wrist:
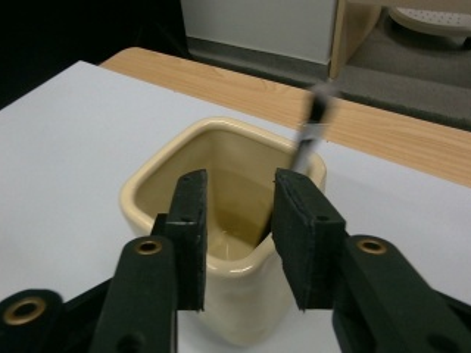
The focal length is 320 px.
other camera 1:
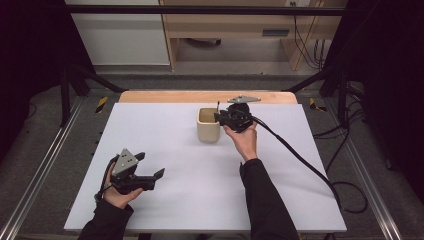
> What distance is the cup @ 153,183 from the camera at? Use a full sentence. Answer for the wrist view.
The distance between the lens and the cup @ 153,183 is 16.7 centimeters.
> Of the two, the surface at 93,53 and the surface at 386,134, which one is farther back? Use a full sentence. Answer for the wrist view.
Of the two, the surface at 93,53 and the surface at 386,134, the farther is the surface at 93,53.
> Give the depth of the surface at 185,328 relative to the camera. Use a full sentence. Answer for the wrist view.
The z-distance from the camera to the surface at 185,328 is 20.9 centimeters.
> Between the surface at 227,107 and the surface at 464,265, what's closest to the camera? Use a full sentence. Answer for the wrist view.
Of the surface at 227,107 and the surface at 464,265, the lower depth value goes to the surface at 464,265.
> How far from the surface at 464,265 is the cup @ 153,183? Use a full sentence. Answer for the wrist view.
The direct distance between the cup @ 153,183 and the surface at 464,265 works out to 21.2 centimeters.
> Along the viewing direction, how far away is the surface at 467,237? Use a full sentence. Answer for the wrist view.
The surface at 467,237 lies at roughly 23.7 centimeters from the camera.
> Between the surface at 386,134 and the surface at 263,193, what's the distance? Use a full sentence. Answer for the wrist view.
Measured in 3D, the distance from the surface at 386,134 to the surface at 263,193 is 20.1 centimeters.
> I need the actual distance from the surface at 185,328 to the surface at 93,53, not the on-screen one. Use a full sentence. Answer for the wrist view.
The surface at 185,328 and the surface at 93,53 sit about 112.6 centimeters from each other.
